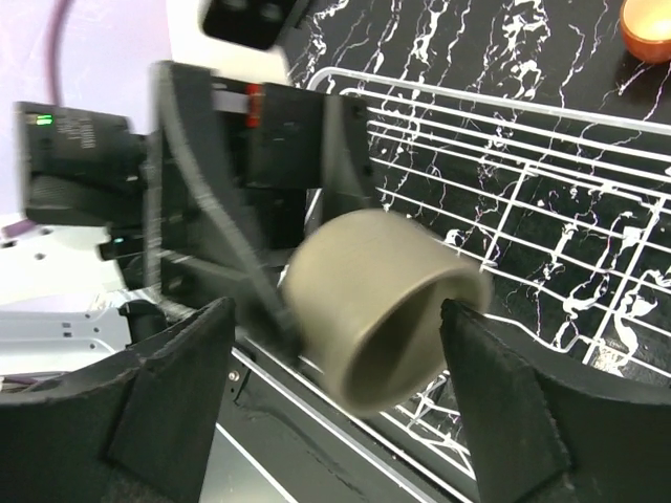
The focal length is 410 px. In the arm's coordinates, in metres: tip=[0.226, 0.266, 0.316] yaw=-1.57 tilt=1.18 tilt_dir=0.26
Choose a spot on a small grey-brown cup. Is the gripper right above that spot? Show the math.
Small grey-brown cup: at (367, 283)
Spot straight below the gripper: (334, 309)
Gap right in the image ≈ 0.026 m
Gap up in the image ≈ 0.004 m
Image right, in the arm's axes = (cos(yaw), sin(yaw)) = (cos(-1.57), sin(-1.57)) = (0.001, -1.000)
Image up, in the arm's axes = (-sin(yaw), cos(yaw)) = (1.000, 0.001)
Move = gap right × image right + gap up × image up = 0.026 × (0.001, -1.000) + 0.004 × (1.000, 0.001) = (0.004, -0.026) m
Target = tip + move = (0.226, 0.266) + (0.004, -0.026) = (0.230, 0.240) m
Distance to move = √(0.004² + (-0.026)²) = 0.026 m
Lined up (within 0.02 m)? 0.026 ≥ 0.02, so no
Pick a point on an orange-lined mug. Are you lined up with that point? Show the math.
Orange-lined mug: at (644, 18)
Spot straight below the gripper: (334, 309)
Gap right in the image ≈ 0.145 m
Gap up in the image ≈ 0.245 m
Image right, in the arm's axes = (cos(yaw), sin(yaw)) = (cos(-1.57), sin(-1.57)) = (0.001, -1.000)
Image up, in the arm's axes = (-sin(yaw), cos(yaw)) = (1.000, 0.001)
Move = gap right × image right + gap up × image up = 0.145 × (0.001, -1.000) + 0.245 × (1.000, 0.001) = (0.245, -0.145) m
Target = tip + move = (0.226, 0.266) + (0.245, -0.145) = (0.471, 0.121) m
Distance to move = √(0.245² + (-0.145)²) = 0.285 m
Lined up (within 0.02 m)? 0.285 ≥ 0.02, so no
